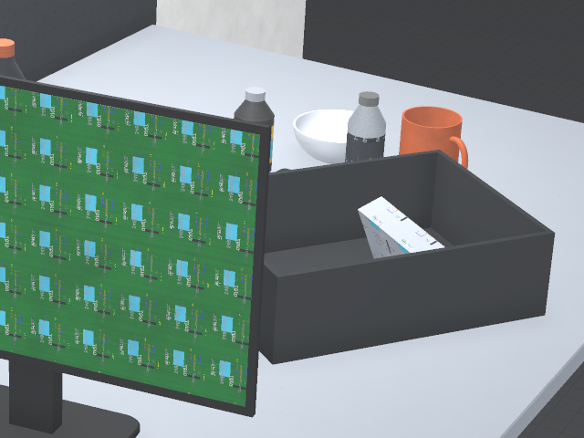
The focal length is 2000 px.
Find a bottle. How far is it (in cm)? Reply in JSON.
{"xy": [366, 130], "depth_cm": 295.1}
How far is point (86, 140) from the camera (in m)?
2.098
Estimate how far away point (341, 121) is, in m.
3.149
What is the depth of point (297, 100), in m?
3.322
